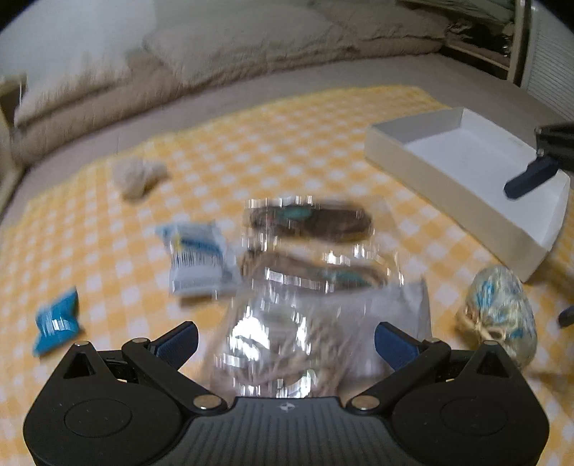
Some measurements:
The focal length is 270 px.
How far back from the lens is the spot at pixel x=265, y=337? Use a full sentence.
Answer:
The estimated depth of the spot at pixel x=265, y=337 from the camera is 5 in.
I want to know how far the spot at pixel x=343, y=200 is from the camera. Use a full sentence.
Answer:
The spot at pixel x=343, y=200 lies at roughly 11 in from the camera.
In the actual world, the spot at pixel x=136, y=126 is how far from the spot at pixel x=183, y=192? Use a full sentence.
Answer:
The vector from the spot at pixel x=136, y=126 to the spot at pixel x=183, y=192 has a length of 15 in.
